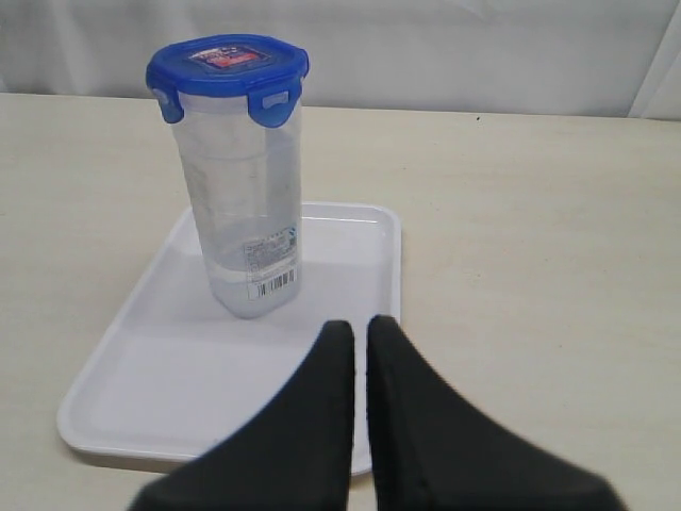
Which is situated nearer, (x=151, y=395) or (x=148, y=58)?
(x=151, y=395)

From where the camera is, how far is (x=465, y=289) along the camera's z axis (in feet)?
1.403

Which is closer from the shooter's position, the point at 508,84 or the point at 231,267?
the point at 231,267

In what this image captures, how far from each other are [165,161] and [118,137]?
0.087m

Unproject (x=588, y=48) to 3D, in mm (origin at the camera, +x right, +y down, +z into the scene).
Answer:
(315, -236, 671)

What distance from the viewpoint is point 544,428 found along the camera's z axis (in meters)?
0.326

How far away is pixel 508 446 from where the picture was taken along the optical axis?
0.213 ft

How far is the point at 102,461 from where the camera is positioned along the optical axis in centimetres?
30.2

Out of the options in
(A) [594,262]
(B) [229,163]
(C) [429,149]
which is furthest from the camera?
(C) [429,149]

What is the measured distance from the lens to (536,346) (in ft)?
1.247

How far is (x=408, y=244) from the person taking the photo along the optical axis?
1.556 feet

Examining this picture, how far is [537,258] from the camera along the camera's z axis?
1.525 ft

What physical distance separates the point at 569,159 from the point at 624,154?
7.3 cm

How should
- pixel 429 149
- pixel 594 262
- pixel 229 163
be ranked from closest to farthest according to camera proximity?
pixel 229 163 → pixel 594 262 → pixel 429 149

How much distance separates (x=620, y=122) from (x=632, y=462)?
0.545 meters

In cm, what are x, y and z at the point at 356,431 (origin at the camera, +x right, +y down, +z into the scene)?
(1.1, 12.0, 32.2)

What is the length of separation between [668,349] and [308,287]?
0.269 m

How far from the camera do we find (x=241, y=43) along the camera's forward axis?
1.046 feet

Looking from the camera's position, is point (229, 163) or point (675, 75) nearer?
point (229, 163)

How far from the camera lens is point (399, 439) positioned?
0.224ft

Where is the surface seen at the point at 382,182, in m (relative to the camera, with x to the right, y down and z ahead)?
(0.046, -0.056, 0.563)

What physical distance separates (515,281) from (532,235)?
0.076 meters
